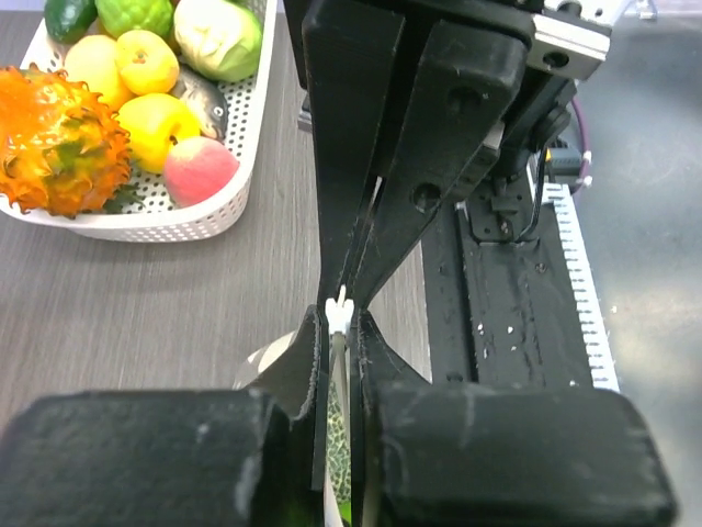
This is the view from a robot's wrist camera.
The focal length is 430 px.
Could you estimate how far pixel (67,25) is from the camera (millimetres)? 434 millimetres
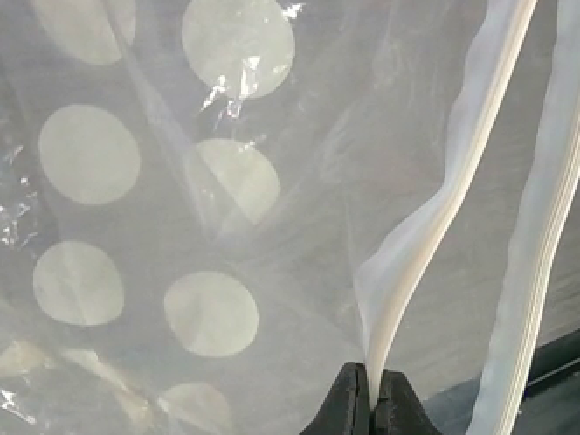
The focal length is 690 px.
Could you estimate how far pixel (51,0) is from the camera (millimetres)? 270 millimetres
